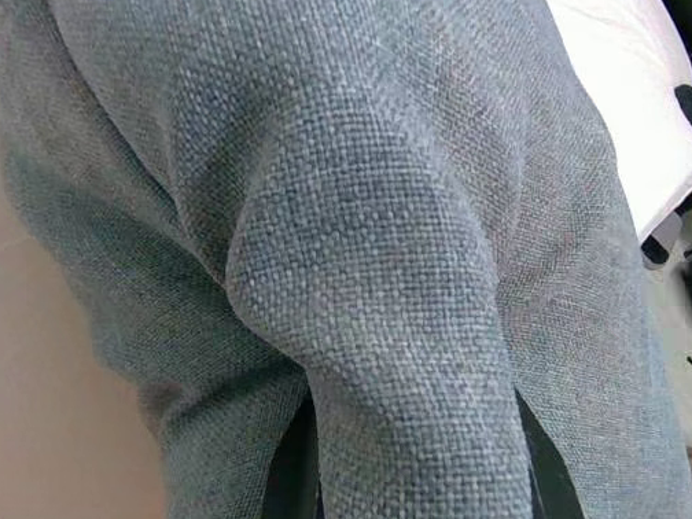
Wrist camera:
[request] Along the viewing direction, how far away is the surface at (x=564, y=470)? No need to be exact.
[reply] 7 centimeters
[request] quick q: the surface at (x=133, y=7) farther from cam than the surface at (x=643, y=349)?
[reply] no
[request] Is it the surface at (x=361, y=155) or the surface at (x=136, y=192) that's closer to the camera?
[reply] the surface at (x=361, y=155)
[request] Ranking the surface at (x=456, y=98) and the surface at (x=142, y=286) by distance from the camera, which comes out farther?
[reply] the surface at (x=142, y=286)
